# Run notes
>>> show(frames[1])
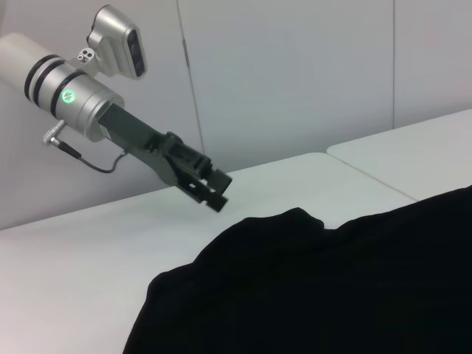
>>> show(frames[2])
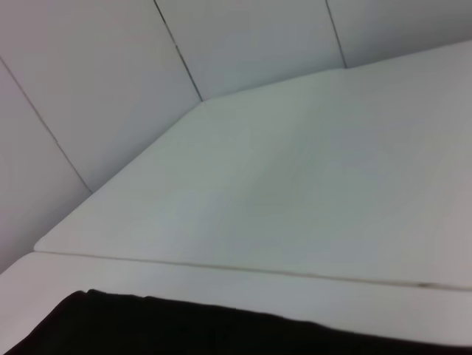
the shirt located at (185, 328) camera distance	0.451 metres
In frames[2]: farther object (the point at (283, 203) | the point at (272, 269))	the point at (283, 203)
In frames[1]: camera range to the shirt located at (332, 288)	0.441 metres
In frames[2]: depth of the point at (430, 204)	0.464 metres
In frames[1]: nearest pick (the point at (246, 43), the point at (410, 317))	the point at (410, 317)
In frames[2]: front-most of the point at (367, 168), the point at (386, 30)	the point at (367, 168)
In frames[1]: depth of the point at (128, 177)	0.800 metres
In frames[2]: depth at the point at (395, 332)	0.352 metres
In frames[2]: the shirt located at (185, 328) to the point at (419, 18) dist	0.680 metres
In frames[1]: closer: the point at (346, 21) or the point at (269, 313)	the point at (269, 313)
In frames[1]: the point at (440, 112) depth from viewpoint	0.921 metres
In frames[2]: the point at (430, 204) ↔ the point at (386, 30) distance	0.497 metres
